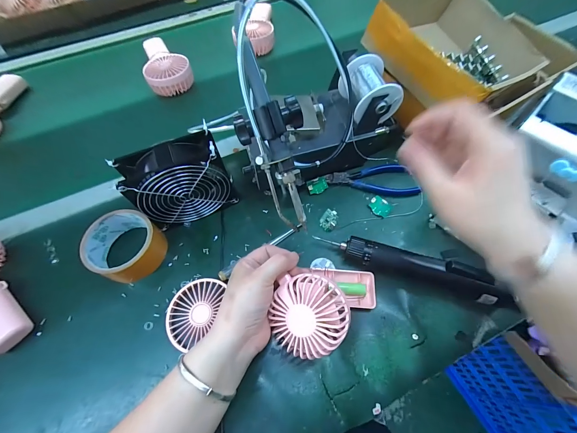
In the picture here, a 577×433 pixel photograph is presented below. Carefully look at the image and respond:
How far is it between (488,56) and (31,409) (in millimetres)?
802

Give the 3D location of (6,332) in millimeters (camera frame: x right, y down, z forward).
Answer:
(-328, 135, 311)

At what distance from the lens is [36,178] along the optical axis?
61.1 cm

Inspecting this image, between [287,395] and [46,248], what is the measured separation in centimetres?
38.8

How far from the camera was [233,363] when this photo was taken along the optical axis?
0.257 meters

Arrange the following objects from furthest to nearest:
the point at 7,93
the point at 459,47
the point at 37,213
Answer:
the point at 7,93
the point at 459,47
the point at 37,213

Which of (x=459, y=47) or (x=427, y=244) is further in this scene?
(x=459, y=47)

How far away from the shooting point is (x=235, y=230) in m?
0.395

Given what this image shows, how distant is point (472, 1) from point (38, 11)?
2.806 feet

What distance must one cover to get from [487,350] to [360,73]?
2.582 ft

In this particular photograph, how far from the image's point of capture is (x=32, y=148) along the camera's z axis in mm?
566

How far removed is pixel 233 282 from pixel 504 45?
55.4cm

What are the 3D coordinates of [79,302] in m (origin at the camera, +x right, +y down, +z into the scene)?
(-0.272, 0.112, 0.347)

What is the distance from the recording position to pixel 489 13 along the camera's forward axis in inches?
16.97

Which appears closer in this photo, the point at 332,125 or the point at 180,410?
the point at 180,410

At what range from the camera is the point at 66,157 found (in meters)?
0.625

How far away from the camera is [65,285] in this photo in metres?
0.356

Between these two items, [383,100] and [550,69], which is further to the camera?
[550,69]

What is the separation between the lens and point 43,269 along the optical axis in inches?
14.38

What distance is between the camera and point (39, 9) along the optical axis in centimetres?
57.3

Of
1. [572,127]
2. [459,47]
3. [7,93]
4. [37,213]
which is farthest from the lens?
[7,93]

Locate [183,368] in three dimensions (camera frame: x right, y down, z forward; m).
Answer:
(-0.099, 0.144, 0.252)

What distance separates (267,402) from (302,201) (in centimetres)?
26.0
